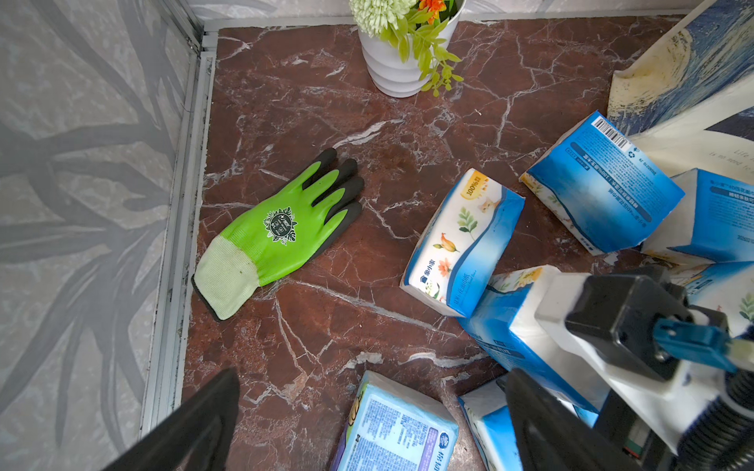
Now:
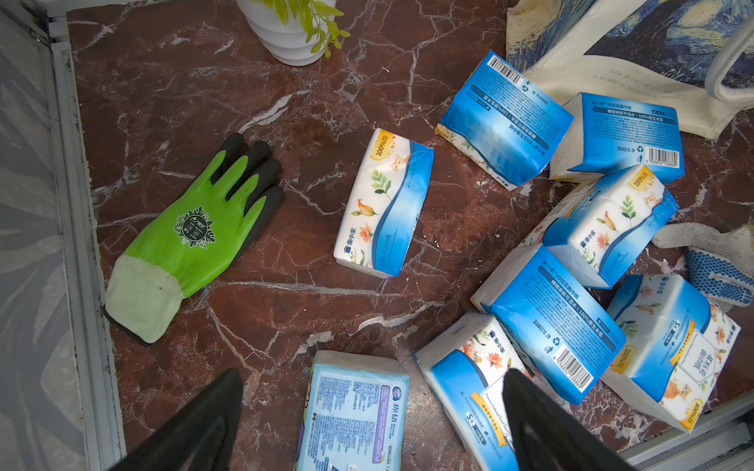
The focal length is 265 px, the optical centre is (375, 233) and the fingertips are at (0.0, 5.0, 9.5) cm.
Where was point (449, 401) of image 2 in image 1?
[500, 460]
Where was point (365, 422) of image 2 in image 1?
[407, 461]
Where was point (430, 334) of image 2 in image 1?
[481, 384]
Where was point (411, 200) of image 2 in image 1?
[494, 245]
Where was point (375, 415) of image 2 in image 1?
[418, 457]
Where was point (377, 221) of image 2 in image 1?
[457, 258]
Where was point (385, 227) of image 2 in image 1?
[463, 266]
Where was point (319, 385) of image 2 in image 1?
[368, 407]
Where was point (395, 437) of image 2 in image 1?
out of view
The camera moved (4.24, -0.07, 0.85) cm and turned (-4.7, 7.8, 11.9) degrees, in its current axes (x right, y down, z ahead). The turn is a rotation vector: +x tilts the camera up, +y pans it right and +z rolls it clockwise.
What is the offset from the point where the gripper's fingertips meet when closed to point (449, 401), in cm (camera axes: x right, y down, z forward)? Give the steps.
In image 1: (500, 460)
Lens distortion: small
Without the rotation = (500, 460) rotated by (4.7, -7.8, -11.9) degrees = (489, 390)
Parallax in x = 489 - 449 = 40 px
Pixels from centre = 489 - 375 = 114 px
Depth = (focal length * move right - pixels from centre * move ahead) / parallax = (265 * 4.24 - 114 * 0.85) / 40 = (1123.6 - 96.9) / 40 = 1026.7 / 40 = 25.7 cm
Right of the camera ~ 7.3 cm
Down from the camera ~ 15.2 cm
From the fingertips = (right, down, depth) - fingertips = (7.3, 15.2, 25.7) - (0.0, 5.0, 9.5) = (7.3, 10.2, 16.2) cm
Would the fingertips close on that exact spot? no
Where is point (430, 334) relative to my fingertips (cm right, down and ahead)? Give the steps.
In image 1: (481, 384)
Lens distortion: small
Without the rotation = (481, 384) rotated by (4.7, -7.8, -11.9) degrees = (462, 331)
Parallax in x = 462 - 430 = 32 px
Pixels from centre = 462 - 375 = 87 px
Depth = (focal length * move right - pixels from centre * move ahead) / parallax = (265 * 4.24 - 87 * 0.85) / 32 = (1123.6 - 73.95) / 32 = 1049.65 / 32 = 32.8 cm
Right of the camera ~ 6.9 cm
Down from the camera ~ 11.6 cm
From the fingertips = (right, down, depth) - fingertips = (6.9, 11.6, 32.8) - (0.0, 5.0, 9.5) = (6.9, 6.6, 23.3) cm
Would the fingertips close on that exact spot? no
